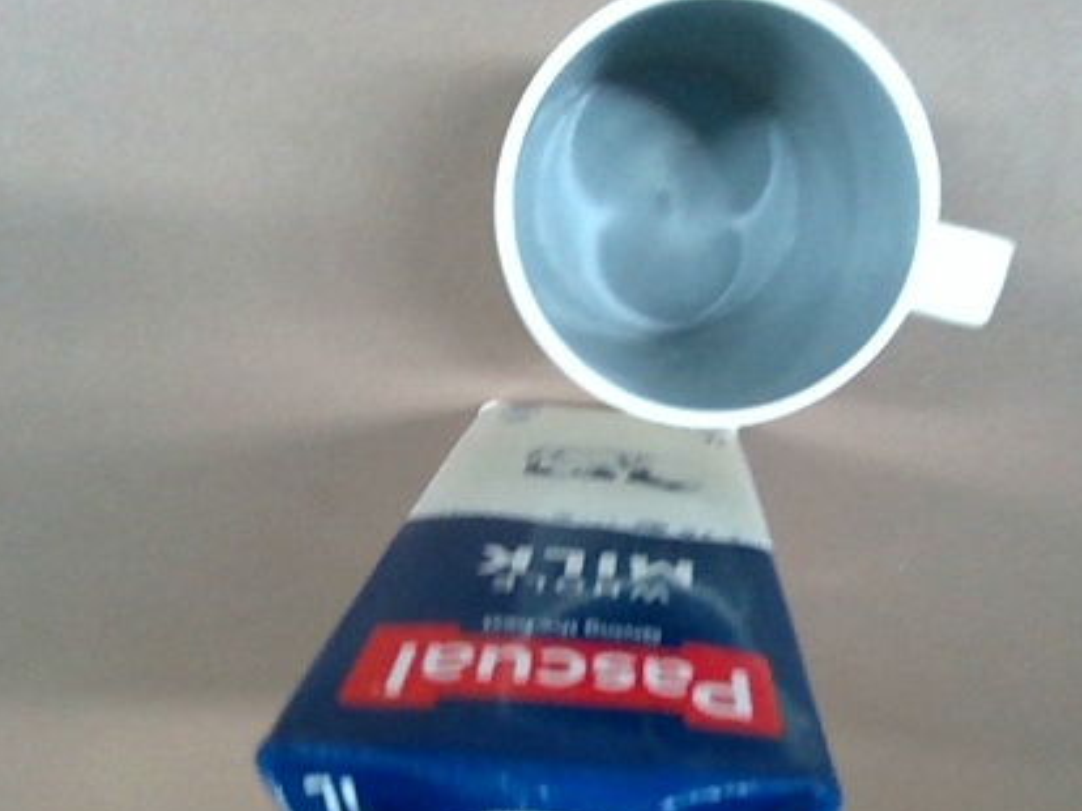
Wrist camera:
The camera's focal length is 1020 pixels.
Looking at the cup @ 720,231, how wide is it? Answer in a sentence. The real-world width of the cup @ 720,231 is close to 8.1 centimeters.
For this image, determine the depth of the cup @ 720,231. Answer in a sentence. The camera sees the cup @ 720,231 at a depth of 27.8 centimeters.
